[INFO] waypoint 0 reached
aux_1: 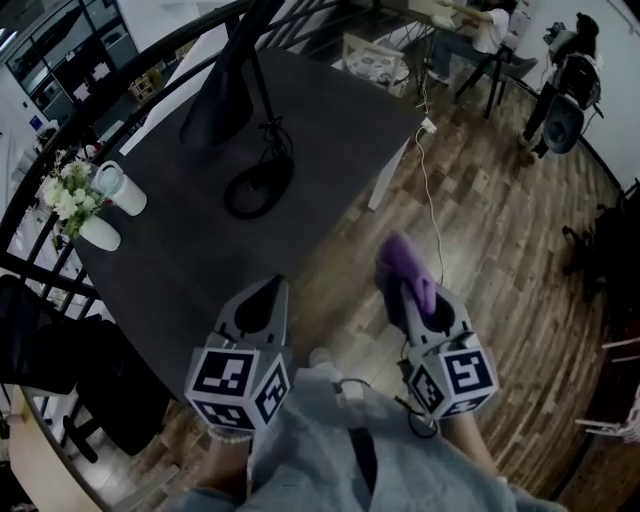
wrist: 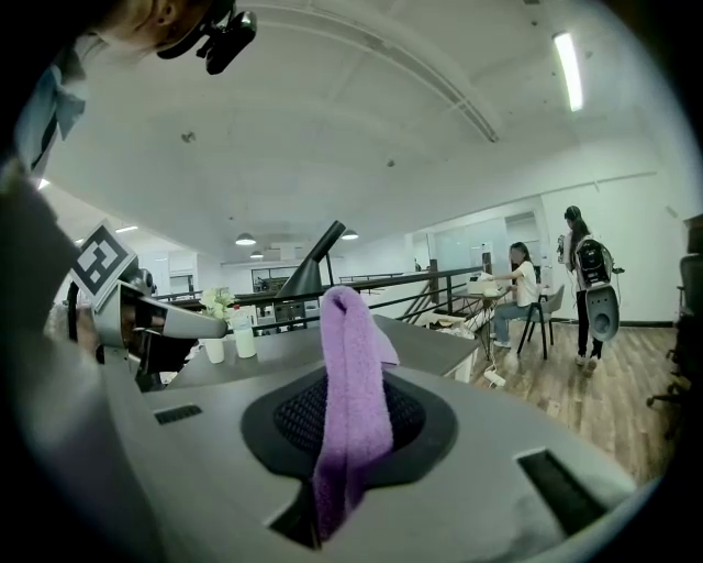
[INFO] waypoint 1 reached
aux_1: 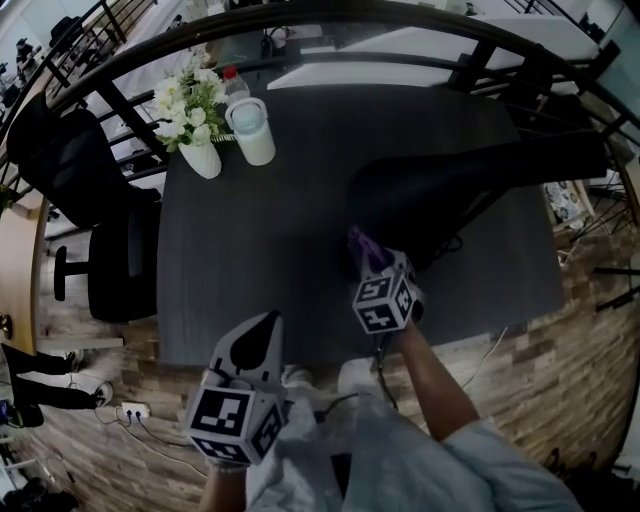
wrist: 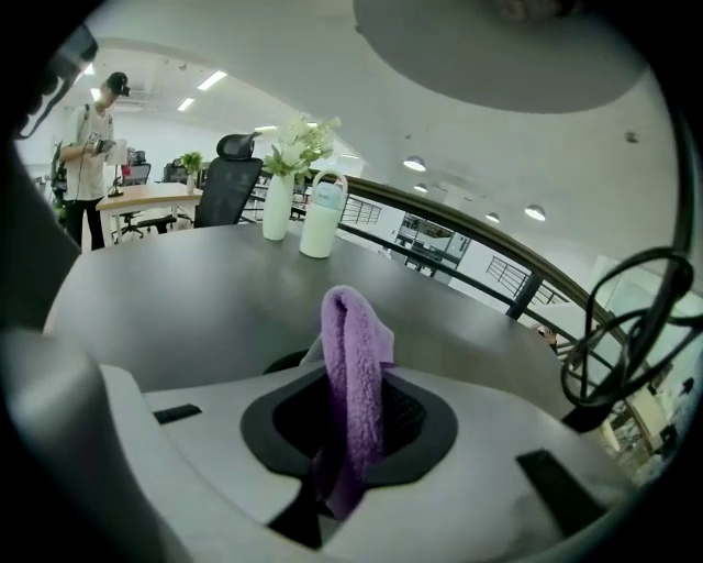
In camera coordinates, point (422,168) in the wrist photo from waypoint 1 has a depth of ten feet.
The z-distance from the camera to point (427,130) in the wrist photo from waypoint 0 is seven feet.
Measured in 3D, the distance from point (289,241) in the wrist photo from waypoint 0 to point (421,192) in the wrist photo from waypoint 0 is sixteen feet.
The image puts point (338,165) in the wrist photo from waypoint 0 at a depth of ten feet.
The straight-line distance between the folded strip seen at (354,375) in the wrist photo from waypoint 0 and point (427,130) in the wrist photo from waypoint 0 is twelve feet.
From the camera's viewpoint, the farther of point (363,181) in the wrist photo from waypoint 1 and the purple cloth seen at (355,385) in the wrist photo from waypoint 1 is point (363,181) in the wrist photo from waypoint 1.
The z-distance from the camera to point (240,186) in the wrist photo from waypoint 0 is nine feet.
